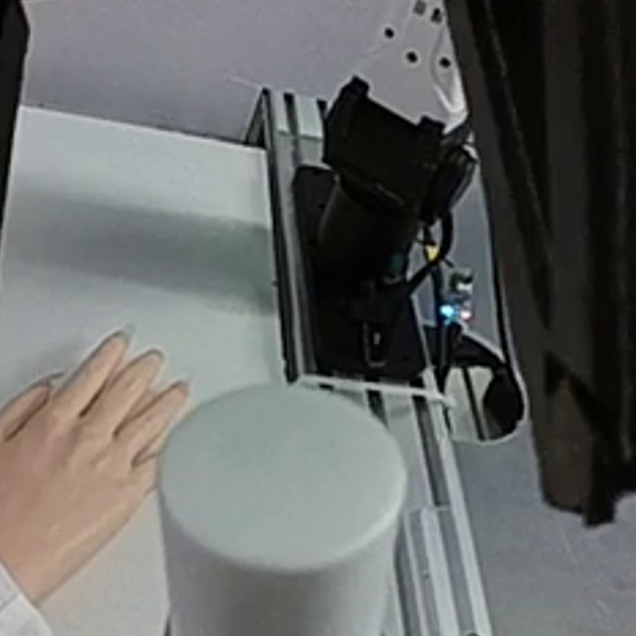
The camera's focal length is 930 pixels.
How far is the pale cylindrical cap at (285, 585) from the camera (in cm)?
6.0
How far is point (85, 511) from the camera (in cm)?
41.7
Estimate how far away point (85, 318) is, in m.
0.543
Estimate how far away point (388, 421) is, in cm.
53.7
